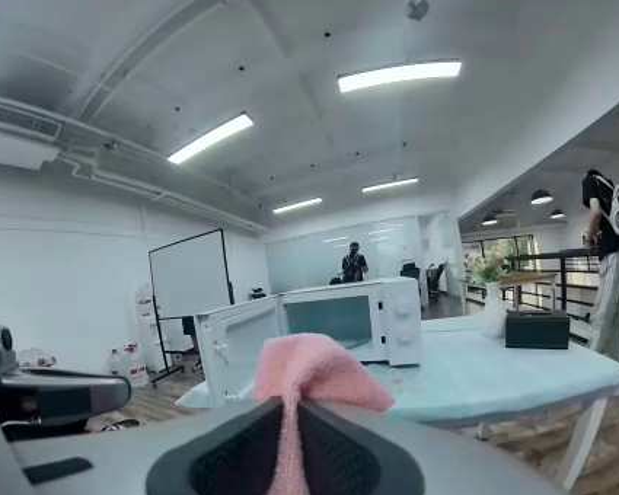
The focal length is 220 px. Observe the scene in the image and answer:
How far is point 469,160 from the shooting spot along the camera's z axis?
418.0 centimetres

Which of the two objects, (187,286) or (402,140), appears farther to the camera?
(402,140)

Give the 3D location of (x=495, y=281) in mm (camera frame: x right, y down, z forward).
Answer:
(682, 95, 673)

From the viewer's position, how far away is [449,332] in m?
0.797

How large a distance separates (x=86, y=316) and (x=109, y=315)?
0.360 m

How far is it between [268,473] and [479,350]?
79.7 centimetres

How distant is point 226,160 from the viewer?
4.506 metres

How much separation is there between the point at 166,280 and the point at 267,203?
14.758ft

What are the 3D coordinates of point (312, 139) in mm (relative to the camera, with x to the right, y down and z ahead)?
(78, -2198, 4363)

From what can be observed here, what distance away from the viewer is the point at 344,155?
16.785ft

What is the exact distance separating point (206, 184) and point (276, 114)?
217.1 cm

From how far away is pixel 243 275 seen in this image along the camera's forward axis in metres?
5.467

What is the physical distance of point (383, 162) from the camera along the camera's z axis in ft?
18.278

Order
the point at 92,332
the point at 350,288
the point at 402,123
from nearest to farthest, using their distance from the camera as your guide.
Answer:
the point at 350,288, the point at 92,332, the point at 402,123

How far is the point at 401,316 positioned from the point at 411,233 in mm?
5609

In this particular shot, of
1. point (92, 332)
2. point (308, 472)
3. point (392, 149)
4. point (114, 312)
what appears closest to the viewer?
point (308, 472)

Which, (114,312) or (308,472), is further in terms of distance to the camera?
(114,312)

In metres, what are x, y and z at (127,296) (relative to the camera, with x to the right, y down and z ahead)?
(-2.840, 0.655, 2.722)

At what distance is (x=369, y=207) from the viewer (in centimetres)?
599.5

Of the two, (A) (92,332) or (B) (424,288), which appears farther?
(B) (424,288)

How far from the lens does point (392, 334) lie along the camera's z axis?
0.572 m

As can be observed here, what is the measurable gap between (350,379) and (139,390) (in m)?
3.468

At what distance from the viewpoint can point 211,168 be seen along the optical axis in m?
4.614
